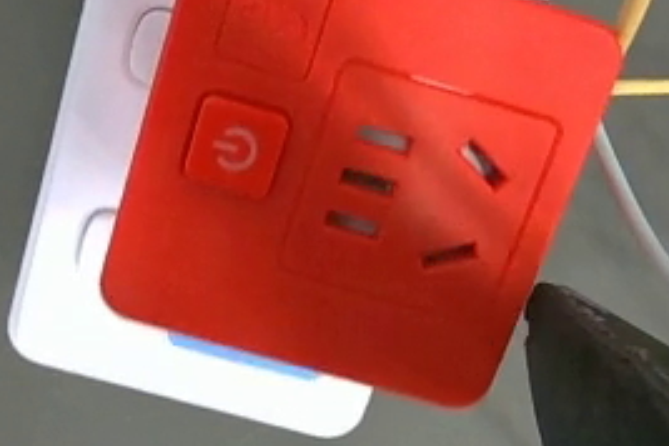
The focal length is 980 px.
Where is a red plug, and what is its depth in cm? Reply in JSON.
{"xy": [359, 156], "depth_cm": 13.0}
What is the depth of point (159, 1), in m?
0.183
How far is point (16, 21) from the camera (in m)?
0.214
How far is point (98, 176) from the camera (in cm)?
19.2
